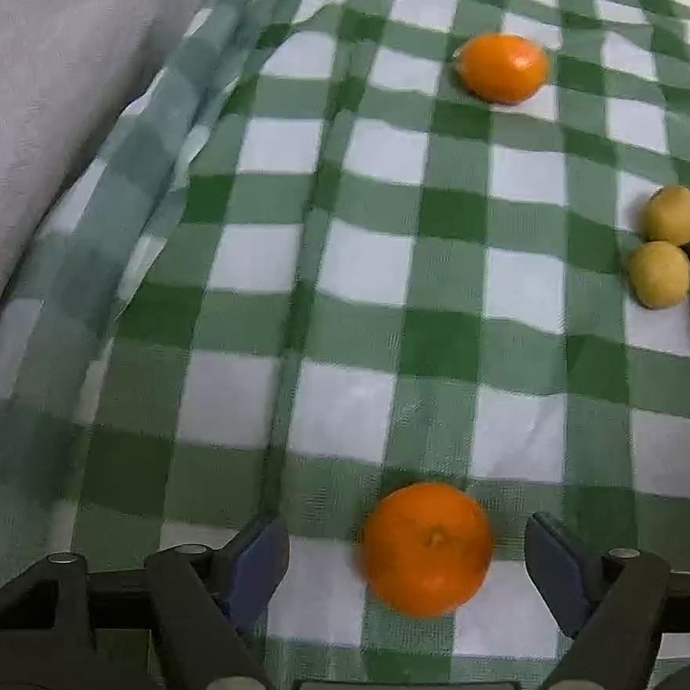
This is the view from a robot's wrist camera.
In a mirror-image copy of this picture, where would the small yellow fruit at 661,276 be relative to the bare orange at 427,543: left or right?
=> left
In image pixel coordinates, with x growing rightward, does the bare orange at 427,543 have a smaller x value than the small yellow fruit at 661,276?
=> yes
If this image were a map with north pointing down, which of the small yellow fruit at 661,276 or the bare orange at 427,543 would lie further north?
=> the bare orange
